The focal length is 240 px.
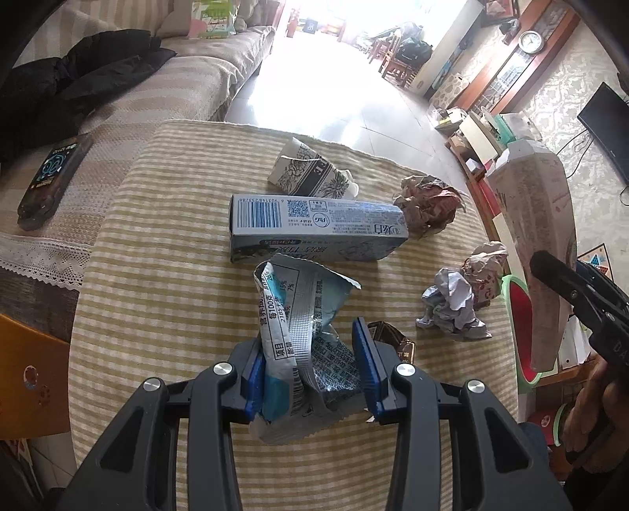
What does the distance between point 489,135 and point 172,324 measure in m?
1.83

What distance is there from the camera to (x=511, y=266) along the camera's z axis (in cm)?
99.6

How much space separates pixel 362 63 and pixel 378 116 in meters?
1.62

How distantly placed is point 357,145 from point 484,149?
92.4cm

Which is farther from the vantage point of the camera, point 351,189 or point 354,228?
point 351,189

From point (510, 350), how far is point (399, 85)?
2.95 metres

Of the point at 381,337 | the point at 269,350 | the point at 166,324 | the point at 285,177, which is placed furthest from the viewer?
the point at 285,177

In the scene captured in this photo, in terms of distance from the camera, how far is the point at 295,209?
0.18 meters

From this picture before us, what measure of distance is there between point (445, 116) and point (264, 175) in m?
2.28

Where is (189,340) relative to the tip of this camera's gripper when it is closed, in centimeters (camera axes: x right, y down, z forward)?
(-9.2, 2.1, 2.4)

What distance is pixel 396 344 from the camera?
18.4cm

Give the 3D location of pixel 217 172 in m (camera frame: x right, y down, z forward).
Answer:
(-0.102, -0.097, 0.226)

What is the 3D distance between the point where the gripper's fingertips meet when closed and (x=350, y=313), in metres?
0.08

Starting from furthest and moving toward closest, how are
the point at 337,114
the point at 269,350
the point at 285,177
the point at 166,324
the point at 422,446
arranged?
the point at 337,114 > the point at 285,177 > the point at 166,324 > the point at 269,350 > the point at 422,446

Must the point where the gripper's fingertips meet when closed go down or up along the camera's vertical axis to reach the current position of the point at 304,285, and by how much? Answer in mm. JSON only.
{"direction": "up", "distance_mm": 25}

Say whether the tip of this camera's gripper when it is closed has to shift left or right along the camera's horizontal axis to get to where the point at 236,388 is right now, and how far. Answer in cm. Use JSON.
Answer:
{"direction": "left", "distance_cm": 2.7}

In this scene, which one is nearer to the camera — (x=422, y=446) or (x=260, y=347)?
(x=422, y=446)

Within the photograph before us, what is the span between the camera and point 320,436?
15.2 cm

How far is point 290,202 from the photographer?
0.18 m

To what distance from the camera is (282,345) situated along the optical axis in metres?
0.09

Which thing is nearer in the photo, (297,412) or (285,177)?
(297,412)

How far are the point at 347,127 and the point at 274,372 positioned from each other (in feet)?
4.50

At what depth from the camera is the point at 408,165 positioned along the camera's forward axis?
3.930 feet

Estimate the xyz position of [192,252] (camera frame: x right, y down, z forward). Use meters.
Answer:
(-0.102, -0.010, 0.183)

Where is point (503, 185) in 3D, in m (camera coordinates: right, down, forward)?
(0.122, -0.051, 0.114)

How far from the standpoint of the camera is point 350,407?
101mm

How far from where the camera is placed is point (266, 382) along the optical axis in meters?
0.08
